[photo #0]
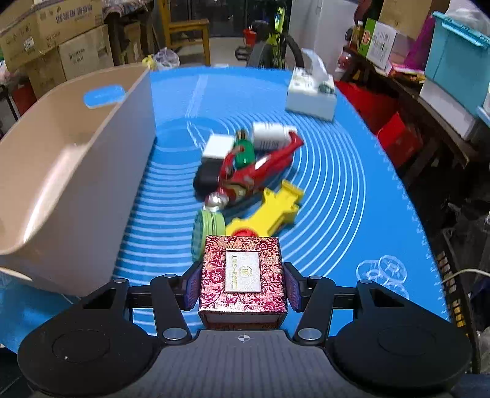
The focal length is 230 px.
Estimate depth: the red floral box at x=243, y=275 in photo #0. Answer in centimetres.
about 11.6cm
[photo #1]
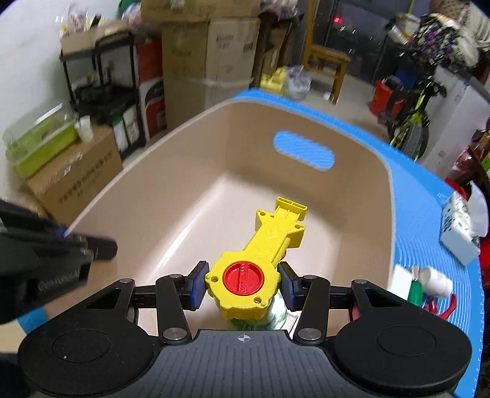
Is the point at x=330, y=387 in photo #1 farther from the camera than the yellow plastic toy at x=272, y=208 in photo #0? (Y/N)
N
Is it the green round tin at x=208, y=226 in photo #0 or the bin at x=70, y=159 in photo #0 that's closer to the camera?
the green round tin
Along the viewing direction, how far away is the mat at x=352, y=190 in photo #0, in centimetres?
about 27.8cm
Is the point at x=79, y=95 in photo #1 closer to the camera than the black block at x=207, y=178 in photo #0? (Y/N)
N
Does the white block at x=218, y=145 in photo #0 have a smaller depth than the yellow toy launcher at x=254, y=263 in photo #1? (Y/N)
N
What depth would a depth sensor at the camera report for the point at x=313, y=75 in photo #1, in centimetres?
about 205.1cm
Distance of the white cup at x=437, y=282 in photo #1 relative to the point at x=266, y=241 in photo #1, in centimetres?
about 26.8cm
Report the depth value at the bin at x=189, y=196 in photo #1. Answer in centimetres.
about 26.2cm
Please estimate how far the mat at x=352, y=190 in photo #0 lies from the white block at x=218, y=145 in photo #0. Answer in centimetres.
about 18.4cm
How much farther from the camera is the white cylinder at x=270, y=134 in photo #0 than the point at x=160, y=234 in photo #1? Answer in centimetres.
5.2cm
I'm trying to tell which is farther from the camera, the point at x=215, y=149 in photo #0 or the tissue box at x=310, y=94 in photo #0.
the tissue box at x=310, y=94 in photo #0
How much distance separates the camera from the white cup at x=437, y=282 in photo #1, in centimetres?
about 21.9cm
